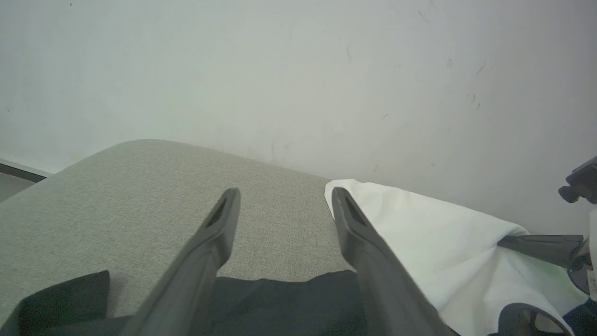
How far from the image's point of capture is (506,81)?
45.9cm

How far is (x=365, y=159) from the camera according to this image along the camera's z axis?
582 millimetres

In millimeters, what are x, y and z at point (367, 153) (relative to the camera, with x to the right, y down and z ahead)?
(169, -34, 575)

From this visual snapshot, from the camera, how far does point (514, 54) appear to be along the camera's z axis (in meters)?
0.434

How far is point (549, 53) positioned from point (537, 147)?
20.5 cm

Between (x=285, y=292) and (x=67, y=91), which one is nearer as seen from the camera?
(x=285, y=292)

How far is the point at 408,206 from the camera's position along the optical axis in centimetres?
35.6

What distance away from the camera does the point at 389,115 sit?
1.718 ft

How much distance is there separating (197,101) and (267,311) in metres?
0.514

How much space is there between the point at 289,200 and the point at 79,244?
24.5cm

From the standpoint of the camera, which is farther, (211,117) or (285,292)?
(211,117)

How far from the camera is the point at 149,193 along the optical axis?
11.94 inches

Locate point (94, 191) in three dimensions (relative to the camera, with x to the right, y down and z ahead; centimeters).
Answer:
(-26.3, 3.1, 29.1)

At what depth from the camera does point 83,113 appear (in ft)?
2.022

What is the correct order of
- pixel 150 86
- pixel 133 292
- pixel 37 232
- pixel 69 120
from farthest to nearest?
pixel 69 120, pixel 150 86, pixel 37 232, pixel 133 292

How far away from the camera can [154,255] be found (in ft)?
0.737

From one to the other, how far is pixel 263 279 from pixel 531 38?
622 mm

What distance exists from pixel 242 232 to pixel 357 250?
216 mm

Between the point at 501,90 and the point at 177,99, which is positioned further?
the point at 177,99

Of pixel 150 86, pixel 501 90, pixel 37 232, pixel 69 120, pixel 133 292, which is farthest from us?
pixel 69 120

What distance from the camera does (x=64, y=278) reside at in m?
0.191

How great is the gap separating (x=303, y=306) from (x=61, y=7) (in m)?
0.792

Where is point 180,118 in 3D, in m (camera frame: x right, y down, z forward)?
(-0.304, -0.127, 0.591)
